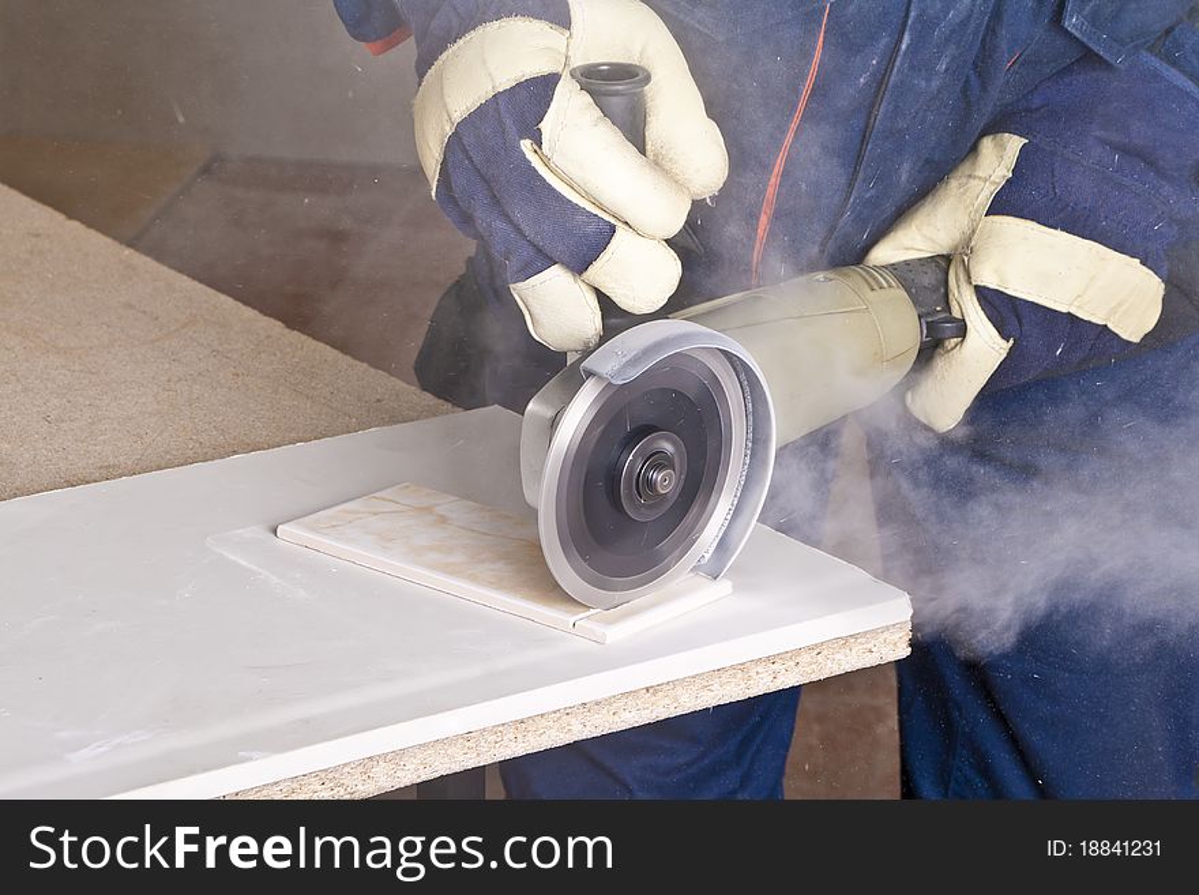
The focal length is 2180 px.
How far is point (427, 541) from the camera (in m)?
1.098
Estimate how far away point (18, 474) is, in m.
1.219
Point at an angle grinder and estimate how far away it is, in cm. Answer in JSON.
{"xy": [709, 413], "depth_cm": 104.6}
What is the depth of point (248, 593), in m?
1.055
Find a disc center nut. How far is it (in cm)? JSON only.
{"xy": [651, 476], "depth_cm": 102.4}
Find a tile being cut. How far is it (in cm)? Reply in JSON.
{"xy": [477, 557], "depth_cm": 107.8}
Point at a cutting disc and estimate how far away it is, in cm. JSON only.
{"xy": [642, 476], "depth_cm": 102.4}
